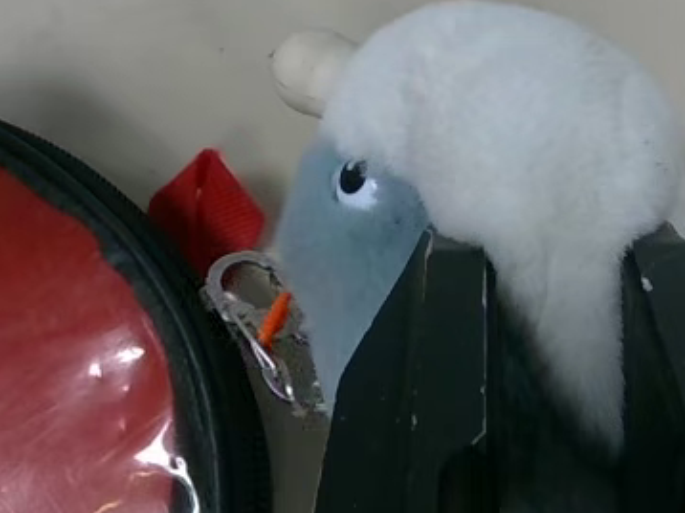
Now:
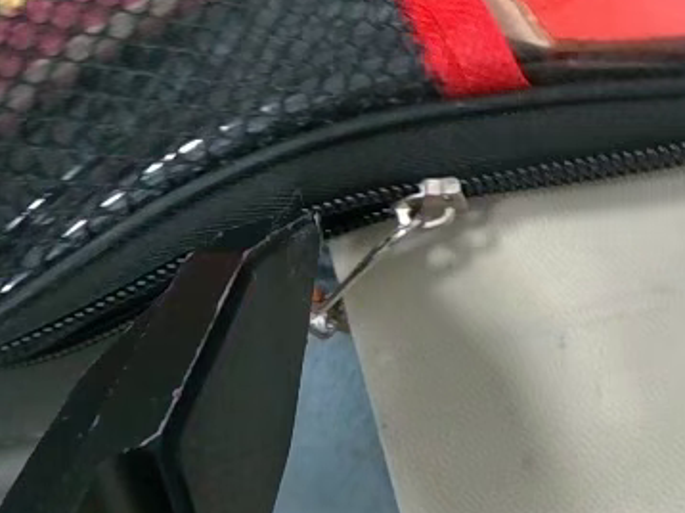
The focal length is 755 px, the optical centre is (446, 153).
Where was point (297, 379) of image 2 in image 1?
on the gripper
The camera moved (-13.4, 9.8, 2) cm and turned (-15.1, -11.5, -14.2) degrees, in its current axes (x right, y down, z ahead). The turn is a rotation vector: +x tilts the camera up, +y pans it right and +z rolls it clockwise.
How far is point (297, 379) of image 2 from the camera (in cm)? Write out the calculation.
Same point in image 1: it moves with the camera, so can't triangulate
Depth by eye ≈ 9.0 cm
